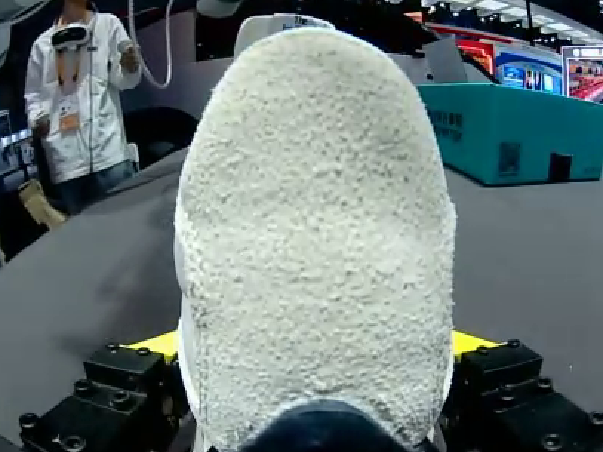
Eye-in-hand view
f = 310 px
How far is point 360,122 away from point 498,381, in cm? Tell me briefly. Answer: Measured in 3D, the distance from point 360,122 to point 498,381 is 7.1 cm.
Please report the distance between the lens and point 360,122. I need it in cm. Tell me briefly. Answer: In camera coordinates, point 360,122 has a depth of 5.8 cm.
Measure how far point 100,257 and point 172,319 are from each other. I need it in cm. Tell me briefly. Answer: In the real scene, point 100,257 and point 172,319 are separated by 15.0 cm, point to point.
Compute the depth of point 498,381 in camera coordinates. I need it in cm. Tell me briefly. Answer: From where the picture was taken, point 498,381 is about 6.1 cm away.
Does point 178,100 appear deeper in the image than point 172,319? Answer: yes
